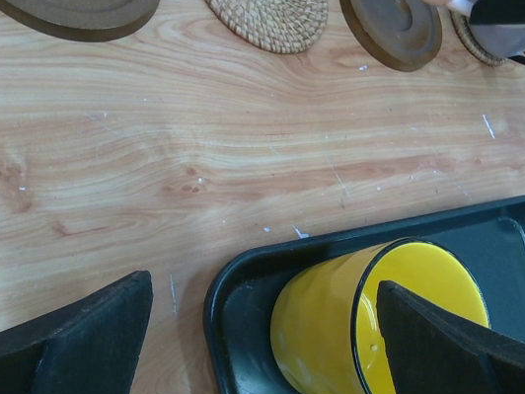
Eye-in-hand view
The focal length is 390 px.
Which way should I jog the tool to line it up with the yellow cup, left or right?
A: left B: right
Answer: B
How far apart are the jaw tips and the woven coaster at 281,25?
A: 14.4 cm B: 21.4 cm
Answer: B
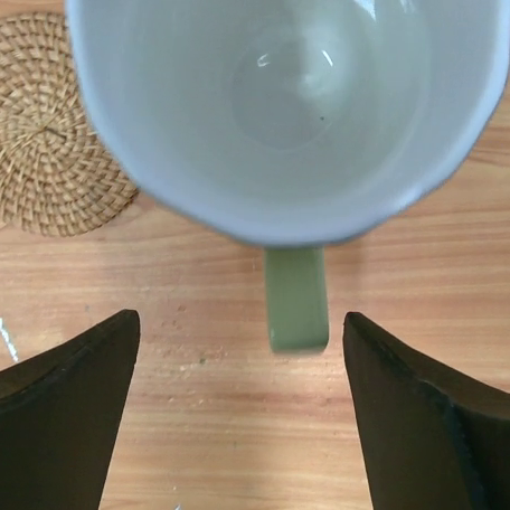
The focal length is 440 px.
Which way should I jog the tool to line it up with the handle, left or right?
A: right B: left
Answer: A
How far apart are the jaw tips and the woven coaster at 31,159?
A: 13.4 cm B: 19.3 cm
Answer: A
